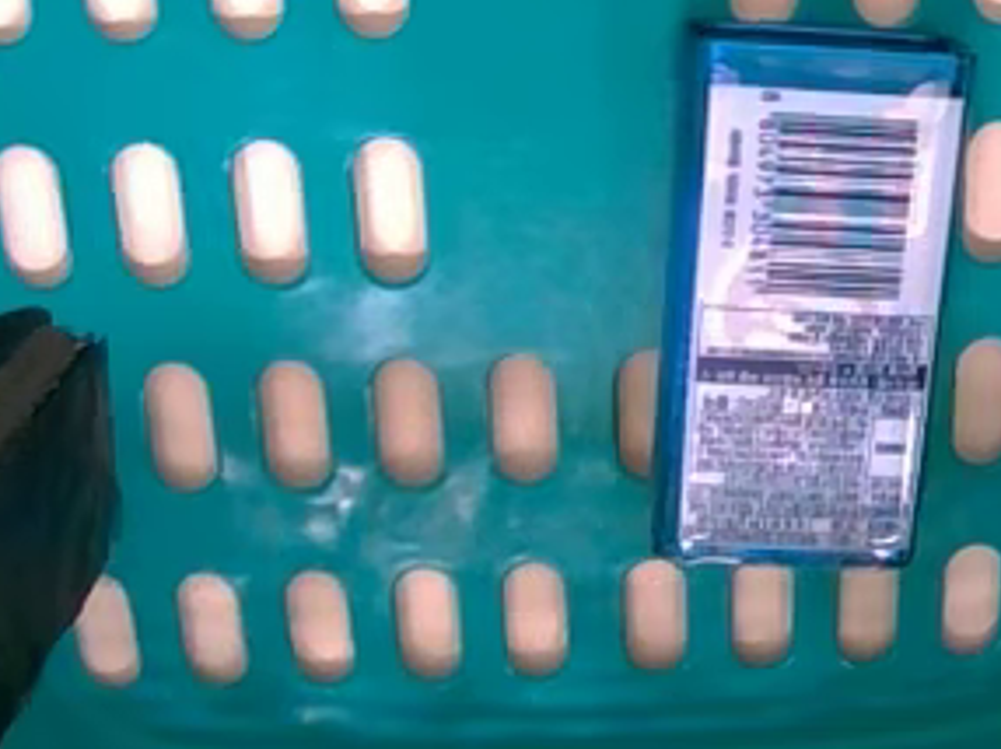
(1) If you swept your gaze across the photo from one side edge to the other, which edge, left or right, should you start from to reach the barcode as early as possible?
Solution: right
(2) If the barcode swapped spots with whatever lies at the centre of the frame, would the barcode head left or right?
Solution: left
